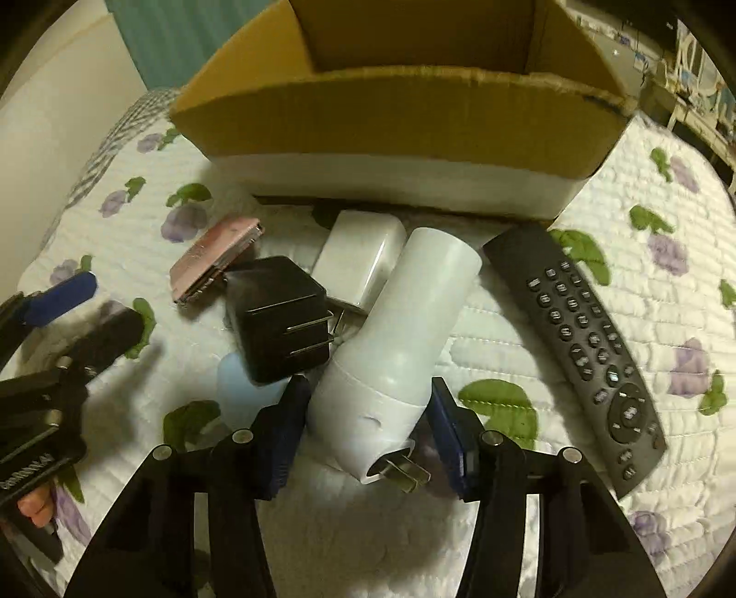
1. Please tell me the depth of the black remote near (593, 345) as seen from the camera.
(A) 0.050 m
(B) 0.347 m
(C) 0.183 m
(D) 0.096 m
(D)
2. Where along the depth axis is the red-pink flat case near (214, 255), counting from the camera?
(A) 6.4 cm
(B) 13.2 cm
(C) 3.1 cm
(B)
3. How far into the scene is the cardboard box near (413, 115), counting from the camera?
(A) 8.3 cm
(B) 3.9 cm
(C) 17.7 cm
(A)
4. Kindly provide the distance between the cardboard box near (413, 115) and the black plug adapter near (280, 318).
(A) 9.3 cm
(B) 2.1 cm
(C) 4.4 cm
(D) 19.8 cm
(A)
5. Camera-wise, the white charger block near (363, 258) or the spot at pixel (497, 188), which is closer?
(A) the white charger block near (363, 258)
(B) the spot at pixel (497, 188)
(B)
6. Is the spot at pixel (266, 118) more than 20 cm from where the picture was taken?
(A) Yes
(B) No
(B)
